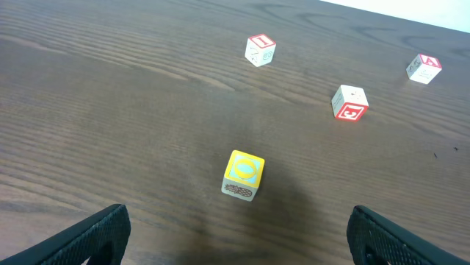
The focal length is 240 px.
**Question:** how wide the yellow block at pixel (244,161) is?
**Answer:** 2.9 cm

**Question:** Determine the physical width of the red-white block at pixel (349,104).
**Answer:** 4.3 cm

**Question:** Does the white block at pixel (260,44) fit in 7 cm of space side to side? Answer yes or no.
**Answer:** yes

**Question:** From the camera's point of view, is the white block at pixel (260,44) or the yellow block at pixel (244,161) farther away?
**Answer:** the white block

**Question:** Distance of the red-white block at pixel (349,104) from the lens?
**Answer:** 28.1 cm

